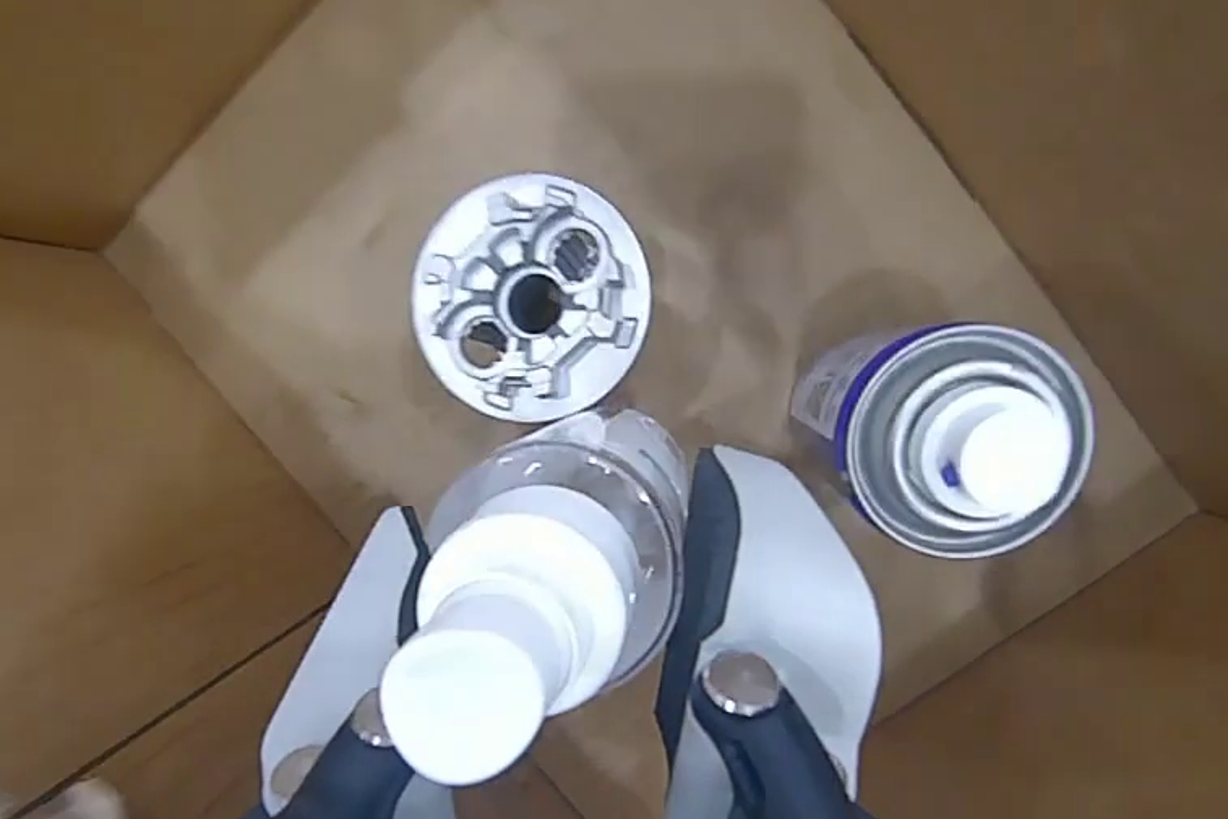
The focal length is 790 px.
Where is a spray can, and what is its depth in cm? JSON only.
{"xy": [959, 435], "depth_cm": 13.1}
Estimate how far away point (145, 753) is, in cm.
15.7
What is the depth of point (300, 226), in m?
0.252
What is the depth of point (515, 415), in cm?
20.1
